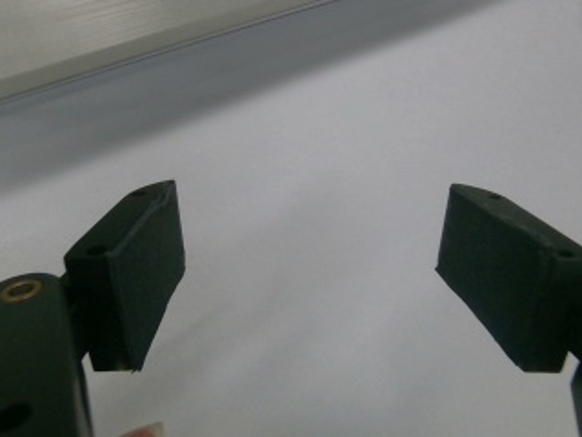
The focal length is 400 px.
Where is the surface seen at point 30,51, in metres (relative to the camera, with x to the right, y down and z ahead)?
(-0.117, -0.074, 0.173)

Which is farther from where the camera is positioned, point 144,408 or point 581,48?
point 581,48

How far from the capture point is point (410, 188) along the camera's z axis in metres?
0.198

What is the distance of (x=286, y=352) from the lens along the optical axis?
0.496 ft

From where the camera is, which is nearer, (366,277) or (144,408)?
(144,408)

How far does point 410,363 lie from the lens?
15.9 centimetres

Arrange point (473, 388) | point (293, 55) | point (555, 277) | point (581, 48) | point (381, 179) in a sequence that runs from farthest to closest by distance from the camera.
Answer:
point (581, 48) → point (293, 55) → point (381, 179) → point (473, 388) → point (555, 277)

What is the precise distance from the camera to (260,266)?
16.5 centimetres

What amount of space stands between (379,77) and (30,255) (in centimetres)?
19.7

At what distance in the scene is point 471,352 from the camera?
166 mm

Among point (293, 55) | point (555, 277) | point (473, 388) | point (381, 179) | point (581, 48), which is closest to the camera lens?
point (555, 277)

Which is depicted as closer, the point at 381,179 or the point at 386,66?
the point at 381,179

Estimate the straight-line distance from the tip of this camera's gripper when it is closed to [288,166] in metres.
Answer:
0.085

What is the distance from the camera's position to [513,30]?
0.911 ft

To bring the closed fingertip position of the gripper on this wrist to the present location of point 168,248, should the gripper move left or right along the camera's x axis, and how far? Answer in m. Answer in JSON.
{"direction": "left", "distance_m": 0.034}

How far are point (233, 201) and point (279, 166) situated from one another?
29mm

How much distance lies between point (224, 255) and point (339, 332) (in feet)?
0.184

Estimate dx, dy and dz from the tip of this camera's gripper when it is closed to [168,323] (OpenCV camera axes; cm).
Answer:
(-4.9, 4.4, 4.0)

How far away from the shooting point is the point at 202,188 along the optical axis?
176 millimetres

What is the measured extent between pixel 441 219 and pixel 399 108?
70 millimetres

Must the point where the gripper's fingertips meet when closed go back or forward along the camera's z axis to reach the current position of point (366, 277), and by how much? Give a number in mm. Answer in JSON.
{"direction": "forward", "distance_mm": 64}

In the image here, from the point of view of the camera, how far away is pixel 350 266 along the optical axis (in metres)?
0.173

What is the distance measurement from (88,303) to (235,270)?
9.0 cm

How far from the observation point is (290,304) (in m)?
0.160

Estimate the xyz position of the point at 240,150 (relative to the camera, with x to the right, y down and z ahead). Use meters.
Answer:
(-0.024, -0.033, 0.189)

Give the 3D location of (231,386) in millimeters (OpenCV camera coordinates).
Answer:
(-21, 61, 142)

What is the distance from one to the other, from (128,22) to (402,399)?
0.689 ft
